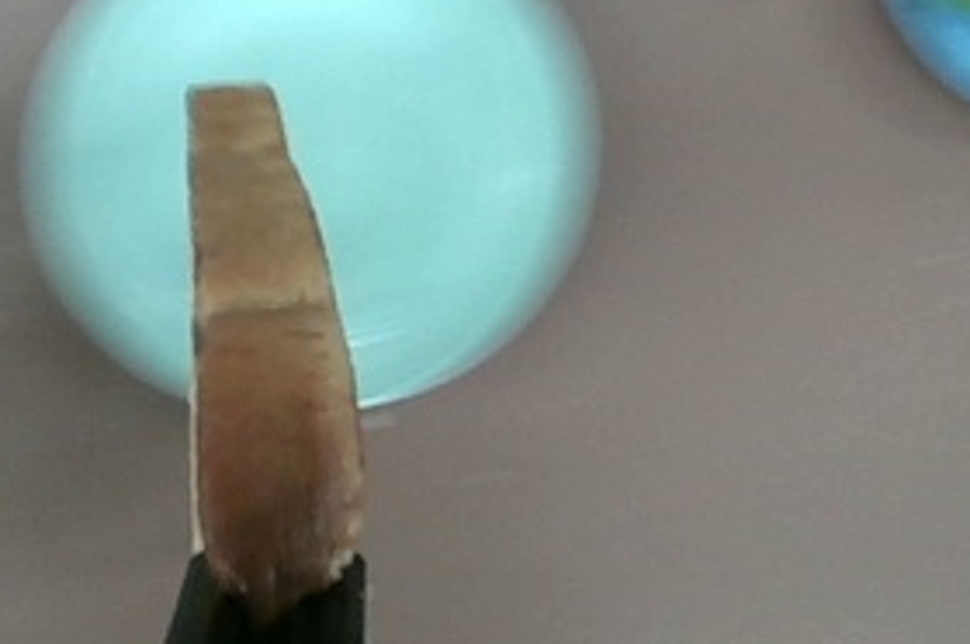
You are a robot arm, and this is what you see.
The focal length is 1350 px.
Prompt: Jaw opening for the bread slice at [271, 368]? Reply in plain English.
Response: To grasp the bread slice at [271, 368], the gripper must open about 0.017 meters.

